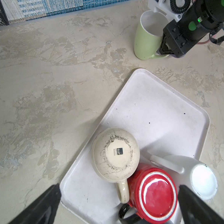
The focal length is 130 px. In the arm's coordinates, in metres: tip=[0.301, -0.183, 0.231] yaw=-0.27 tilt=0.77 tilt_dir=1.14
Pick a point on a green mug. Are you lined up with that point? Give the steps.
Green mug: at (147, 38)
Spot straight below the gripper: (106, 162)
Error right in the image ≈ 0.101 m
Error up in the image ≈ 0.277 m
Image right, in the arm's axes = (cos(yaw), sin(yaw)) = (cos(-0.27), sin(-0.27)) = (0.964, -0.267)
Image up, in the arm's axes = (-sin(yaw), cos(yaw)) = (0.267, 0.964)
Move = error right × image right + error up × image up = 0.101 × (0.964, -0.267) + 0.277 × (0.267, 0.964) = (0.171, 0.240) m
Target = tip + move = (0.301, -0.183) + (0.171, 0.240) = (0.472, 0.057) m
Distance to move = √(0.171² + 0.240²) = 0.295 m
Lined up (within 0.02 m)? 0.295 ≥ 0.02, so no
